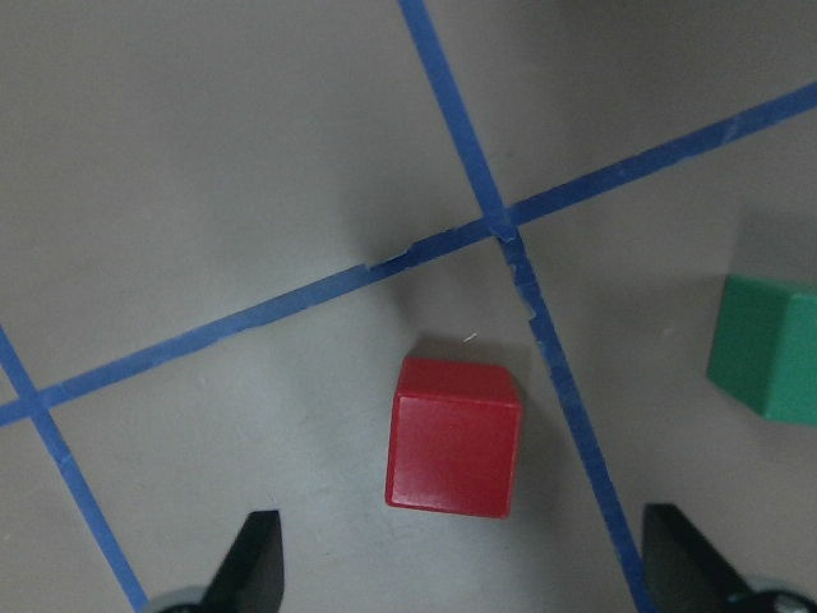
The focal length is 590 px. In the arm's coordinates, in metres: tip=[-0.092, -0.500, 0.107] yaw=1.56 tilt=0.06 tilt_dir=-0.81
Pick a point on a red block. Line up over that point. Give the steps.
Red block: at (457, 409)
Spot straight below the gripper: (453, 432)
Offset right in the image ≈ 0.002 m
Offset up in the image ≈ 0.009 m
Image right, in the arm's axes = (cos(yaw), sin(yaw)) = (cos(1.56), sin(1.56)) = (0.011, 1.000)
Image up, in the arm's axes = (-sin(yaw), cos(yaw)) = (-1.000, 0.011)
Move = offset right × image right + offset up × image up = 0.002 × (0.011, 1.000) + 0.009 × (-1.000, 0.011) = (-0.009, 0.002) m
Target = tip + move = (-0.092, -0.500) + (-0.009, 0.002) = (-0.101, -0.498) m
Length of the move = √((-0.009)² + 0.002²) = 0.009 m
Already lined up (within 0.02 m)? 0.009 < 0.02, so yes
